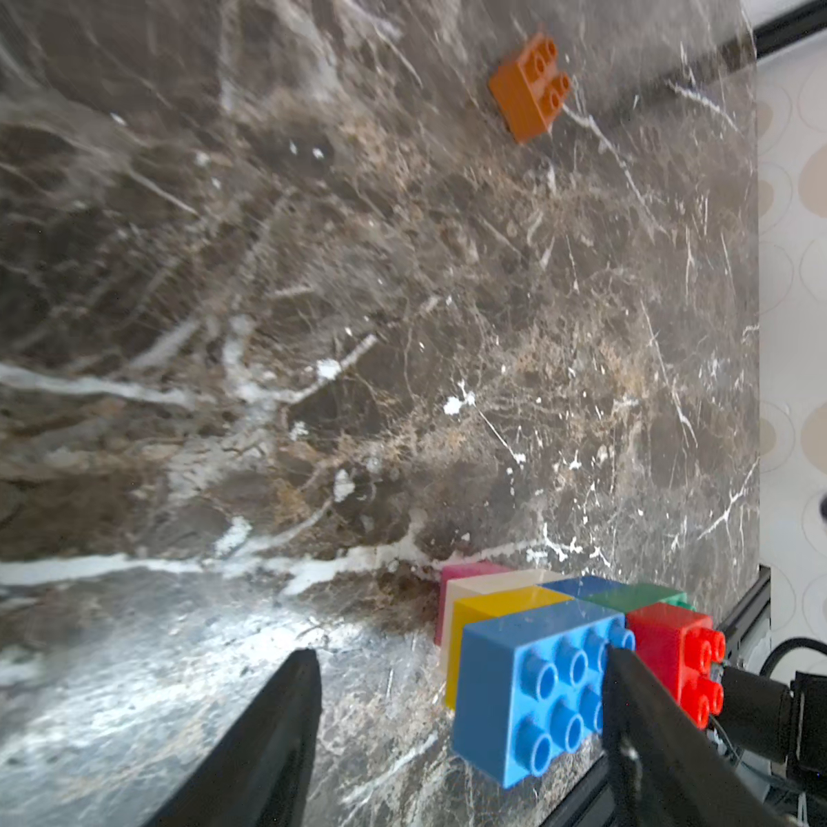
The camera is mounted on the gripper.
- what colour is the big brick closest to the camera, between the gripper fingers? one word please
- blue
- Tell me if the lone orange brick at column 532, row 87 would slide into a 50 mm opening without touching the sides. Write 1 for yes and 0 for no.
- 1
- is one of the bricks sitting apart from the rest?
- yes, one is off on its own
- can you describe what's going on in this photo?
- a gripper with black fingers is over a group of colourful toy bricks on a brown marble-patterned surface. the bricks are bunched together in blue, yellow, white, pink, green and red, and a single orange one sits off by itself. there's a pale wall or panel with a circle pattern along the right side.
